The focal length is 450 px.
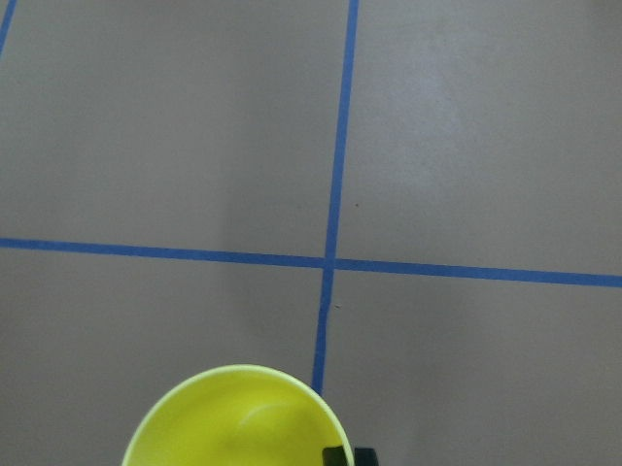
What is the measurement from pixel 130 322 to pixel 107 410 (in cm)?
7.7

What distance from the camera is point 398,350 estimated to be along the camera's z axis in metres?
0.385

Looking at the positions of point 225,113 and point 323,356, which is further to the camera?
point 225,113

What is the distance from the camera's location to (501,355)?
1.234 feet

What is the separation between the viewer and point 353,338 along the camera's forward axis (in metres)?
0.391

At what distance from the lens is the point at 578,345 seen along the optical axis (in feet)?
1.221

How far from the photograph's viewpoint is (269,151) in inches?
17.45

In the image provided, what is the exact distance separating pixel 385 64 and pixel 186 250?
0.272 m

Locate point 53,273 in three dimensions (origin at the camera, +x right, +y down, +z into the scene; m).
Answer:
(-0.249, 0.041, 0.434)

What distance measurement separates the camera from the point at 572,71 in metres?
0.432

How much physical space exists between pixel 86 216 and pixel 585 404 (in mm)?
478

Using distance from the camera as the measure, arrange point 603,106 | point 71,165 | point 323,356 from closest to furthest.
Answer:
point 323,356 → point 603,106 → point 71,165

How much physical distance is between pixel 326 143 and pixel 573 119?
233mm

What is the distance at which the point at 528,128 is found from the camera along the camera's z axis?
1.384 ft

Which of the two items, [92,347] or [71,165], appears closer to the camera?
[92,347]

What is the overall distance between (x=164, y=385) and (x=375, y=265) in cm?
21.6

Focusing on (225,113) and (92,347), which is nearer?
(92,347)

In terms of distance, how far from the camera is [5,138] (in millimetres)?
478

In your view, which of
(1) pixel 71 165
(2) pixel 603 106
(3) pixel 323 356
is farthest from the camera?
(1) pixel 71 165

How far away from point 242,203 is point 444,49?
25.5cm

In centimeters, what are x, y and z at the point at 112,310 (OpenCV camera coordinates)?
(-18.6, 7.4, 42.0)

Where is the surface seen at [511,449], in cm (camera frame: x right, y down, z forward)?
(16.0, 17.5, 35.8)

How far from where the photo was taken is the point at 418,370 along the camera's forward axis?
14.94 inches
